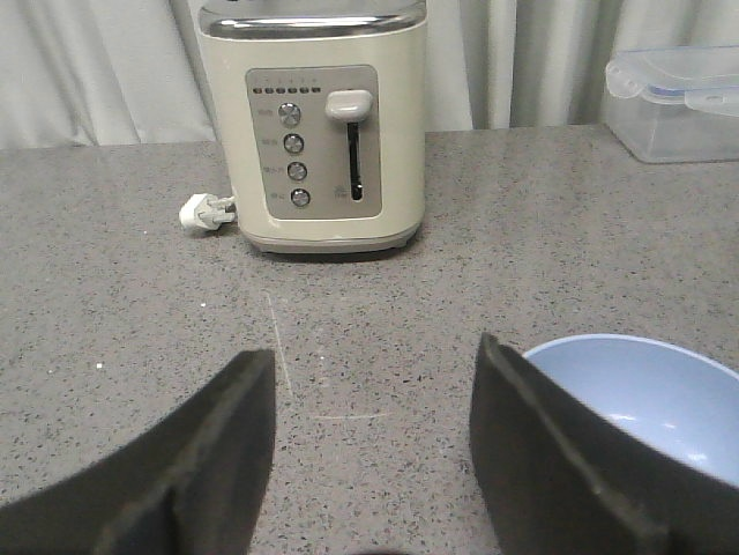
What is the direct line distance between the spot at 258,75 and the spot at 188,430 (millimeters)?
305
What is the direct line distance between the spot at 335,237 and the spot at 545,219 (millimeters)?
186
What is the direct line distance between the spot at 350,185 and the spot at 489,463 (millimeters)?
302
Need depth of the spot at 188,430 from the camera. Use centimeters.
8.2
